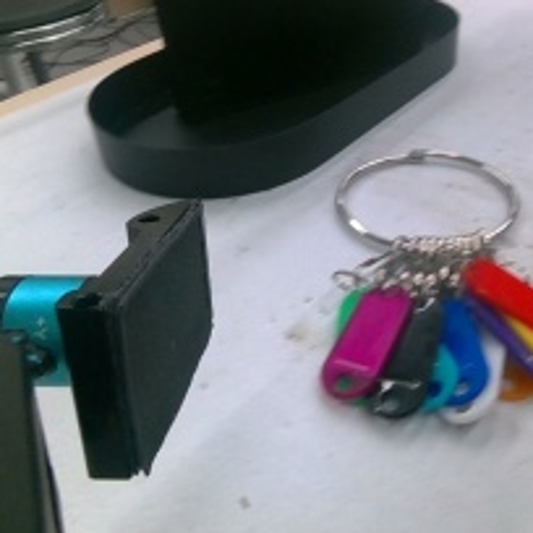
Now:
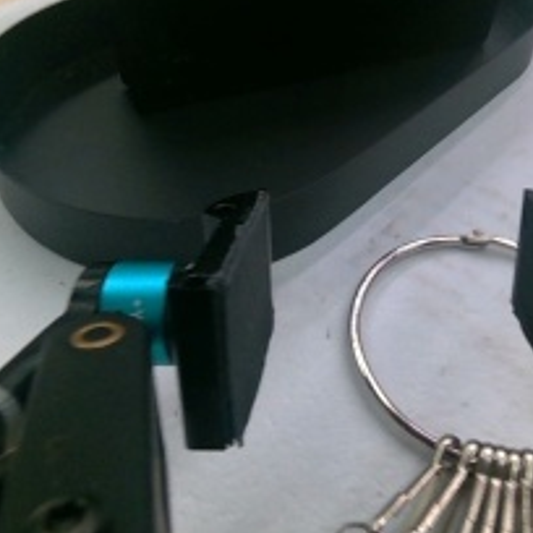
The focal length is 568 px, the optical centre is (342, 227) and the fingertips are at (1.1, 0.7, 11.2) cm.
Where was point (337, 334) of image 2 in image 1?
[329, 210]
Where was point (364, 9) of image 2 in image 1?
[326, 40]
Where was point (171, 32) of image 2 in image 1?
[208, 65]
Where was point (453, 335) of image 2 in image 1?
[404, 202]
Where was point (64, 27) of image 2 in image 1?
[141, 75]
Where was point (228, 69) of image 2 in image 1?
[244, 88]
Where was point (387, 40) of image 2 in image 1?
[346, 61]
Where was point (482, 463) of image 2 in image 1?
[420, 246]
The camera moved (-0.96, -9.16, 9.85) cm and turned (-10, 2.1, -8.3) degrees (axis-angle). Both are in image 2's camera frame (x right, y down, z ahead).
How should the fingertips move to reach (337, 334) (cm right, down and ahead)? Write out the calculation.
In image 1: (329, 210)
Lens distortion: small
With the camera's turn undone = (329, 210) rotated by (10, -2.1, 8.3) degrees = (318, 106)
Disparity in y = 106 - 334 = -228 px
Pixels from centre = 106 - 227 = -121 px
Depth = (focal length * move down - pixels from centre * move ahead) / disparity = (568 * (-9.16) - (-121) * 9.85) / (-228) = (-5202.88 - (-1191.85)) / (-228) = -4011.03 / (-228) = 17.6 cm
Right of the camera = (x - centre x) * depth / focal length = (337 - 342) * 17.6 / 568 = -0.2 cm
Down from the camera = (y - centre y) * depth / focal length = (334 - 227) * 17.6 / 568 = 3.3 cm
From the fingertips = (right, down, depth) - fingertips = (-0.2, 3.3, 17.6) - (1.1, 0.7, 11.2) = (-1.3, 2.6, 6.4) cm
If I closed now, would that point be between the fingertips? no
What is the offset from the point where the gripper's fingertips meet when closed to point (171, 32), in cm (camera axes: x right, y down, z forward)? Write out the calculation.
In image 1: (208, 65)
Lens distortion: small
With the camera's turn undone = (208, 65) rotated by (10, -2.1, 8.3) degrees = (210, -72)
Disparity in y = -72 - 32 = -104 px
Pixels from centre = -72 - 227 = -299 px
Depth = (focal length * move down - pixels from centre * move ahead) / disparity = (568 * (-9.16) - (-299) * 9.85) / (-104) = (-5202.88 - (-2945.15)) / (-104) = -2257.73 / (-104) = 21.7 cm
Right of the camera = (x - centre x) * depth / focal length = (171 - 342) * 21.7 / 568 = -6.5 cm
Down from the camera = (y - centre y) * depth / focal length = (32 - 227) * 21.7 / 568 = -7.4 cm
From the fingertips = (right, down, depth) - fingertips = (-6.5, -7.4, 21.7) - (1.1, 0.7, 11.2) = (-7.6, -8.1, 10.5) cm
If I closed now, would that point be between the fingertips? no
